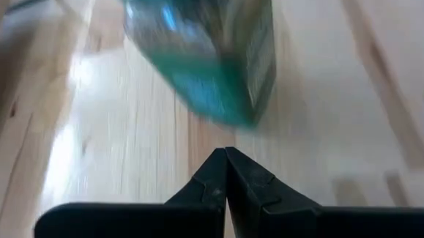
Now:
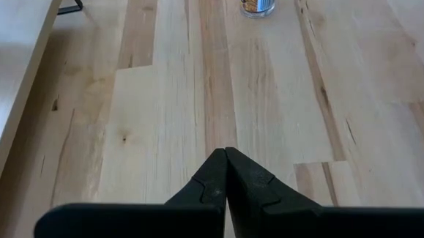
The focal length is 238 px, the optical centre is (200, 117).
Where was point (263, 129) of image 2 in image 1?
[277, 121]
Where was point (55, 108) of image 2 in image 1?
[12, 114]
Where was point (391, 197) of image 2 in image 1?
out of view
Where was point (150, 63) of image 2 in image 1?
[121, 45]
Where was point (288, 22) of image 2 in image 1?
out of view
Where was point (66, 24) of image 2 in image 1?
[34, 13]
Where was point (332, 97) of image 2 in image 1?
[391, 60]
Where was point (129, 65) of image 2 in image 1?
[98, 49]
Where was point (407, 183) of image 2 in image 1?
out of view
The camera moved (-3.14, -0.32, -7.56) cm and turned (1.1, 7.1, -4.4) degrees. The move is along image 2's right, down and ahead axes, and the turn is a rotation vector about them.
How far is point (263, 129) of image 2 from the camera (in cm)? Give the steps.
Same point in image 1: (277, 121)
Lens distortion: small
Without the rotation = (277, 121) rotated by (-1.1, -7.1, 4.4) degrees = (245, 130)
Parallax in x = 245 - 263 = -18 px
Pixels from centre = 245 - 200 = 45 px
Depth = (focal length · move right - pixels from centre · move ahead) / parallax = (238 · (-3.14) - 45 · (-7.56)) / (-18) = (-747.32 - (-340.2)) / (-18) = -407.12 / (-18) = 22.6 cm
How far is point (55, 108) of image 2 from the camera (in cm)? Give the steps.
Same point in image 1: (12, 114)
Lens distortion: small
Without the rotation = (12, 114) rotated by (-1.1, -7.1, 4.4) degrees = (-40, 101)
Parallax in x = -40 - 55 = -95 px
Pixels from centre = -40 - 200 = -240 px
Depth = (focal length · move right - pixels from centre · move ahead) / parallax = (238 · (-3.14) - (-240) · (-7.56)) / (-95) = (-747.32 - 1814.4) / (-95) = -2561.72 / (-95) = 27.0 cm
